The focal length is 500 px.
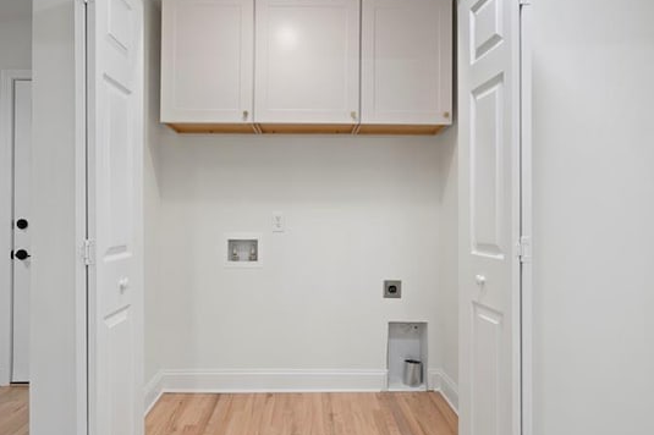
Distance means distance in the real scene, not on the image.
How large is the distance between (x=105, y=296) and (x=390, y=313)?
2.10m

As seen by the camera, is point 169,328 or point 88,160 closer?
point 88,160

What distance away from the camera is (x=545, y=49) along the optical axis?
1.94m

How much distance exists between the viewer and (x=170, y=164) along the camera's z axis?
326cm

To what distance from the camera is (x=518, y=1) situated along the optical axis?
157 cm

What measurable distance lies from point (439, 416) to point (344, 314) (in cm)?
85

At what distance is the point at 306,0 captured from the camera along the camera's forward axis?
9.86ft

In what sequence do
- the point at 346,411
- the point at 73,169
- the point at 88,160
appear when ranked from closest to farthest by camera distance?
the point at 88,160
the point at 73,169
the point at 346,411

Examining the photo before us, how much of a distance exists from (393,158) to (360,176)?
25cm

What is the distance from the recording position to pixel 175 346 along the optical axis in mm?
3232

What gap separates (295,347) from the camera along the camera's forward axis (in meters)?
3.29

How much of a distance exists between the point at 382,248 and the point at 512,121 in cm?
182

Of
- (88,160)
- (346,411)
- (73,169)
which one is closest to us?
(88,160)

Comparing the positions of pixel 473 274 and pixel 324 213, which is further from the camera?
pixel 324 213

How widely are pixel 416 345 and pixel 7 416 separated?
251 cm

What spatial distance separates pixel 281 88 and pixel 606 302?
6.62 ft

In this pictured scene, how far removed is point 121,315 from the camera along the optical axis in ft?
5.78

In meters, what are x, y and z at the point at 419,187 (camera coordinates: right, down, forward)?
(0.61, -0.20, 3.33)

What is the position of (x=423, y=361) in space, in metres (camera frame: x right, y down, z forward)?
(0.65, 0.97, 3.36)

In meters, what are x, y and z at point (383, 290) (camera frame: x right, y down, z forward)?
(0.37, 0.48, 3.32)

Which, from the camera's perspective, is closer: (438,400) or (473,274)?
(473,274)

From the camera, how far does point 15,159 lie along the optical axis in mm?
3246

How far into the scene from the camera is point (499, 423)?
65.4 inches
